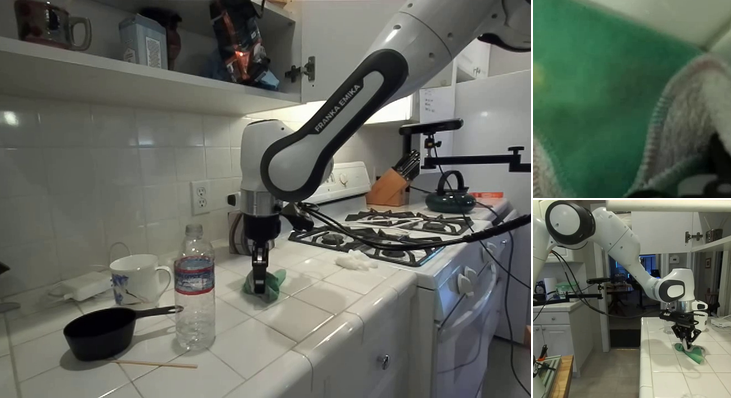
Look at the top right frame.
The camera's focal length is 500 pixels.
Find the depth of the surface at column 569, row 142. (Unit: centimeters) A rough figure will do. About 18 centimeters
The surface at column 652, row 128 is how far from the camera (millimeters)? About 159 millimeters
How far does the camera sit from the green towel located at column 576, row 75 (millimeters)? About 171 millimeters
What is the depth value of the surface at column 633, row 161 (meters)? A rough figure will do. About 0.17 meters
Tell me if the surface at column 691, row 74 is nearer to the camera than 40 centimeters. Yes
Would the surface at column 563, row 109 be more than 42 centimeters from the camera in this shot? No
